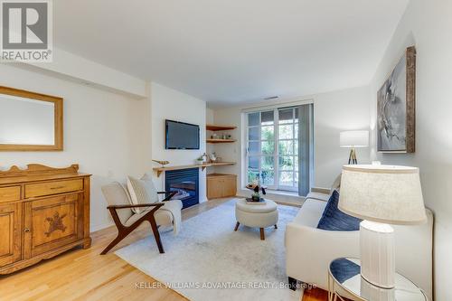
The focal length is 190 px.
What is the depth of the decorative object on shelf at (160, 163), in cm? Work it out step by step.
Edges: (152, 161), (169, 162)
Physical size: about 30.9 cm
Size in pixels = sqrt((169 - 152)^2 + (162 - 161)^2) = 17 px
Depth = focal length * physical size / size in pixels = 190 * 30.9 / 17 = 345.4 cm
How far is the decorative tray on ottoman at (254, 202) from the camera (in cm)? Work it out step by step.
Edges: (245, 201), (265, 201)
Physical size: about 29.6 cm
Size in pixels = 265 - 245 = 20 px
Depth = focal length * physical size / size in pixels = 190 * 29.6 / 20 = 281.2 cm
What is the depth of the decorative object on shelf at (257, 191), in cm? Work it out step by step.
Edges: (246, 188), (265, 188)
Physical size: about 28.5 cm
Size in pixels = 265 - 246 = 19 px
Depth = focal length * physical size / size in pixels = 190 * 28.5 / 19 = 285.0 cm
